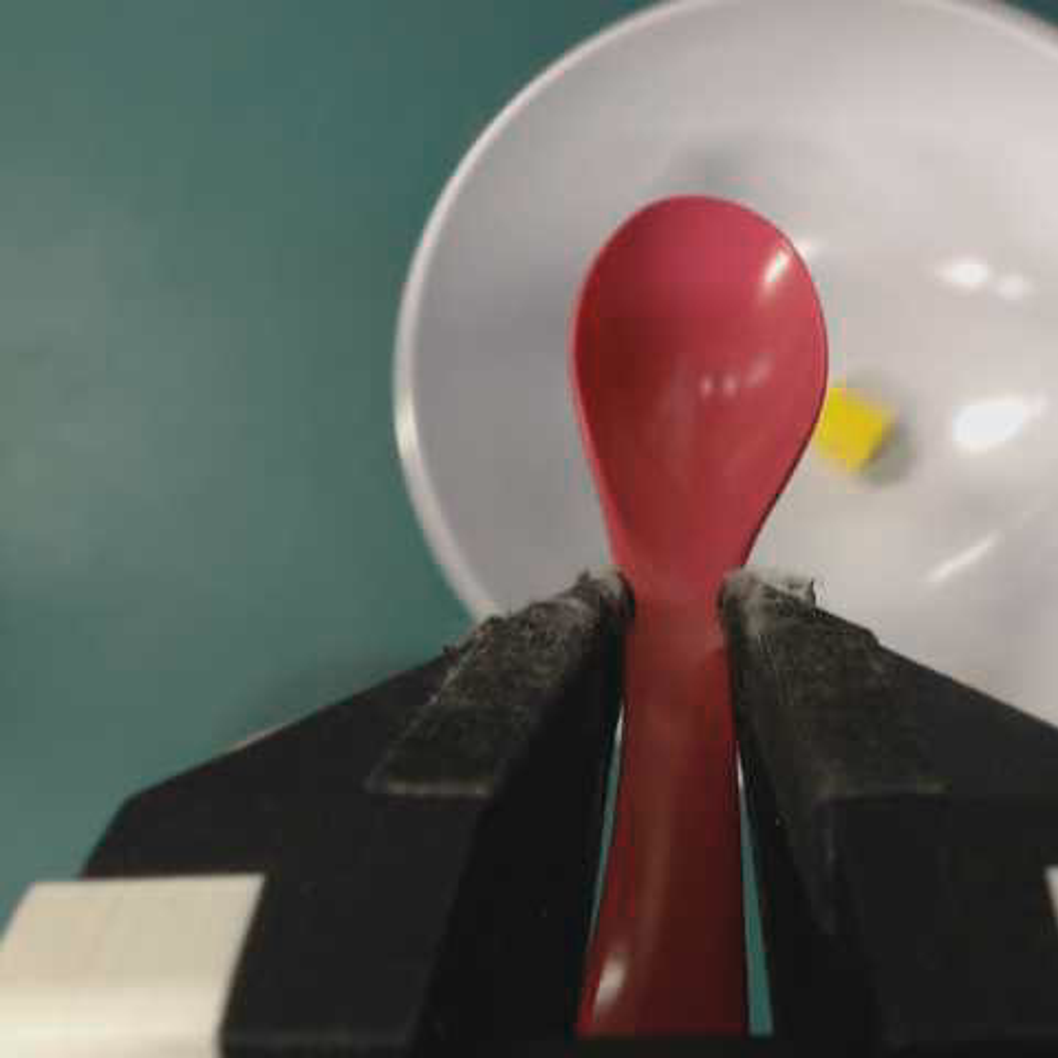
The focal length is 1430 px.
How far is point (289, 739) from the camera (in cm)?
9.9
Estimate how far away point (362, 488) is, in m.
0.313
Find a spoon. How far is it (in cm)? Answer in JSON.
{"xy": [688, 494], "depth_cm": 16.6}
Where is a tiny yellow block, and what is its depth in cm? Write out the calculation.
Location: (854, 428)
Edge pixels: (834, 458), (865, 400)
Apparent span = sqrt((865 - 834)^2 + (458 - 400)^2) = 66 px
True span: about 1.4 cm
Distance = focal length * true span / apparent span = 1430 * 1.4 / 66 = 30.3 cm
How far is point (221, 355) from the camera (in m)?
0.320
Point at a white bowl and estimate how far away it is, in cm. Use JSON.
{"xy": [1030, 254], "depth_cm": 28.9}
